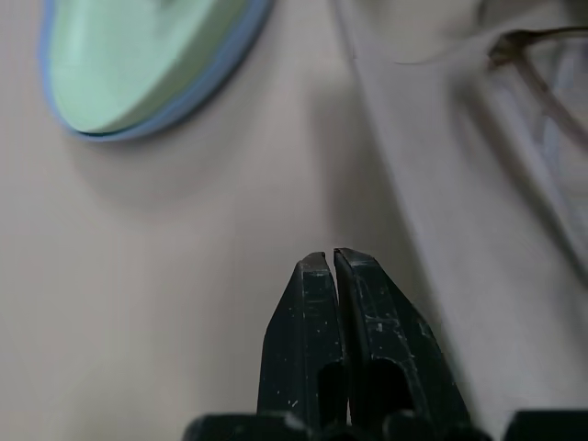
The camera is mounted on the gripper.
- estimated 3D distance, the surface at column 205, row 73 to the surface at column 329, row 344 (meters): 0.155
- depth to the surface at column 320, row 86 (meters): 0.155
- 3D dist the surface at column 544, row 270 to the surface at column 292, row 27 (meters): 0.142
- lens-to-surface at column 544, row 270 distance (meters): 0.112
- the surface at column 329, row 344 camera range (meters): 0.064
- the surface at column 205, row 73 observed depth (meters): 0.176
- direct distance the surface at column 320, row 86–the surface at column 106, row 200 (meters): 0.145
